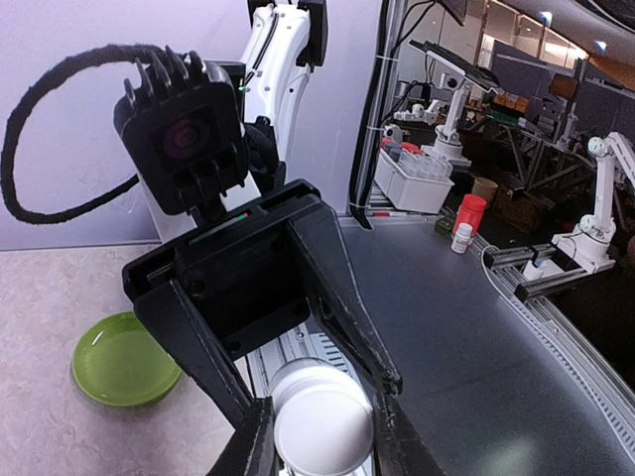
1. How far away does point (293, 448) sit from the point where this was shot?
Approximately 0.080 m.
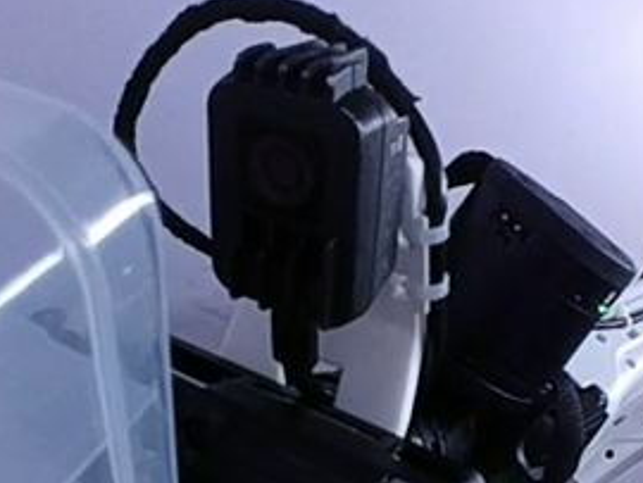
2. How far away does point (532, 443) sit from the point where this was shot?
Approximately 0.277 m.
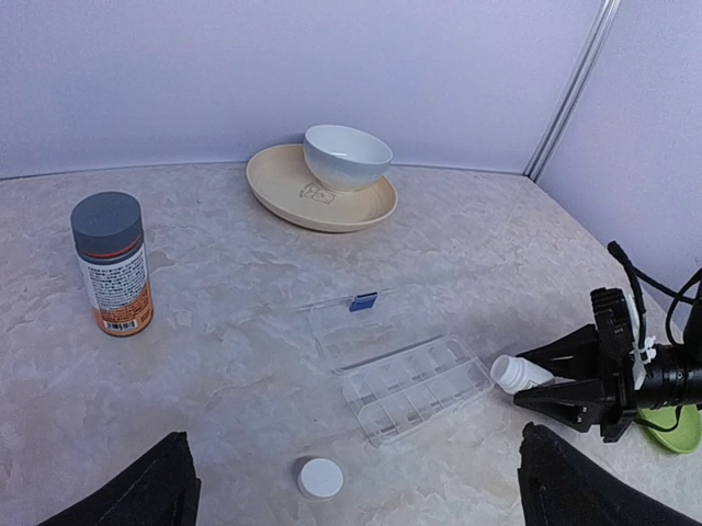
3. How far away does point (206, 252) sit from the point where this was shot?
Approximately 0.376 m.
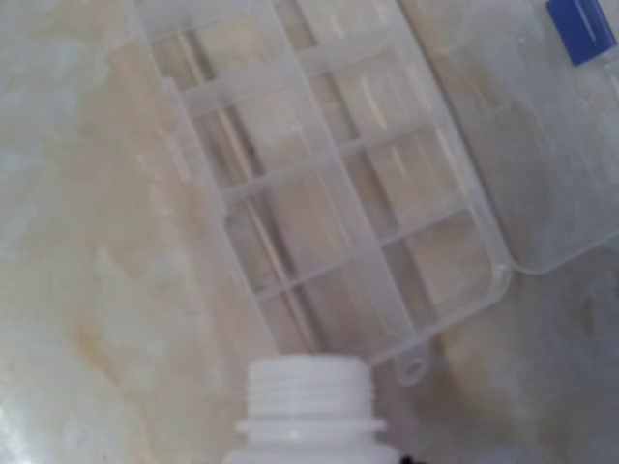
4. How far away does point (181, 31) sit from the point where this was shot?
Approximately 0.130 m.
